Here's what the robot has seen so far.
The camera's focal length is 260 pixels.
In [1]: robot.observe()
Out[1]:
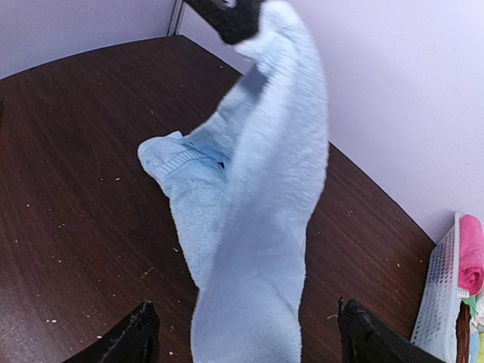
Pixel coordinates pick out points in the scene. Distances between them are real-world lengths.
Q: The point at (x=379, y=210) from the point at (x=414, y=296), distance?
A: Just about 18.4cm.
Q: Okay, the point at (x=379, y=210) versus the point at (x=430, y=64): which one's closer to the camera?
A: The point at (x=430, y=64) is the nearer one.
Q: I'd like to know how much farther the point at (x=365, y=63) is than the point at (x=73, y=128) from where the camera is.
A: by 10.3cm
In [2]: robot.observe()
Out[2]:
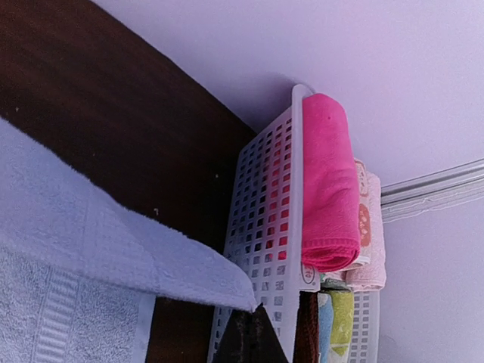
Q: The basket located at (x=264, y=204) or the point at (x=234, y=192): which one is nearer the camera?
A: The basket located at (x=264, y=204) is nearer.
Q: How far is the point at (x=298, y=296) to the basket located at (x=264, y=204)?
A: 8.6cm
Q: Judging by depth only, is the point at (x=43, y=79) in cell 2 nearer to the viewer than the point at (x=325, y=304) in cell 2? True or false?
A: True.
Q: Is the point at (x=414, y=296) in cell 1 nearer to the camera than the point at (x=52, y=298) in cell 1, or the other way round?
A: The point at (x=52, y=298) in cell 1 is the nearer one.
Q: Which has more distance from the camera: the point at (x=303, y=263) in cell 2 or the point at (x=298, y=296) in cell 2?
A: It's the point at (x=303, y=263) in cell 2.
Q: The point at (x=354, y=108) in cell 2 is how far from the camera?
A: Approximately 29.2cm.
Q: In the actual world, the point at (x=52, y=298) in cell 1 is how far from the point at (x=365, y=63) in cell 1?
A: Just about 60.2cm.
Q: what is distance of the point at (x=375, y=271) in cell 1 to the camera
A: Close to 36.3cm.
